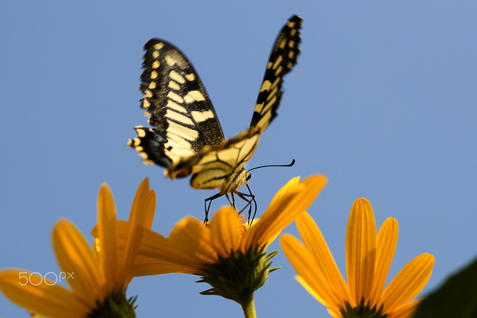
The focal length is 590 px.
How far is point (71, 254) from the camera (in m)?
0.126
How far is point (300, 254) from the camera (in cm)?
14.2
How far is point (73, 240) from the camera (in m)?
0.126
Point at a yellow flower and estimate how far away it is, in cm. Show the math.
Location: (222, 233)
Opposite edges: (133, 268), (325, 183)
Apparent size = sqrt((325 - 133)^2 + (268 - 183)^2) = 210 px
Actual size: about 5.1 cm
Depth = focal length * actual size / apparent size = 590 * 5.1 / 210 = 14.3 cm
